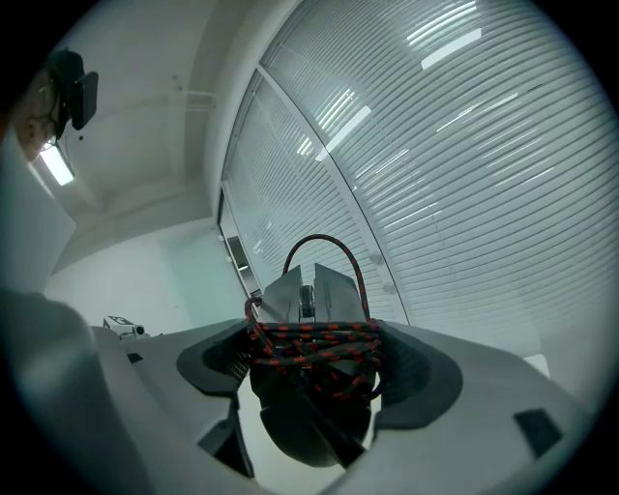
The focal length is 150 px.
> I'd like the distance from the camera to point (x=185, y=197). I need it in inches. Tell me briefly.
Looking through the camera, point (x=185, y=197) is about 82.2 inches away.
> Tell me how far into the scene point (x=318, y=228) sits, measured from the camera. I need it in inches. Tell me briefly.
Point (x=318, y=228) appears at a camera distance of 25.9 inches.
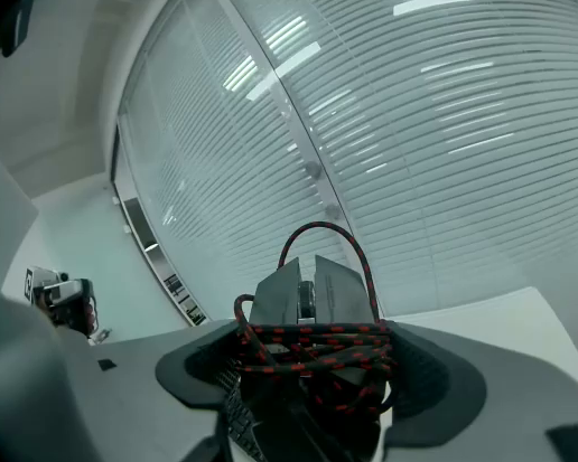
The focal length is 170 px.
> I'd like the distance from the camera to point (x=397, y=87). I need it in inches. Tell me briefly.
Looking through the camera, point (x=397, y=87) is about 10.1 inches away.
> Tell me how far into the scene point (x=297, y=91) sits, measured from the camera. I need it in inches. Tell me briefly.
Point (x=297, y=91) appears at a camera distance of 14.0 inches.
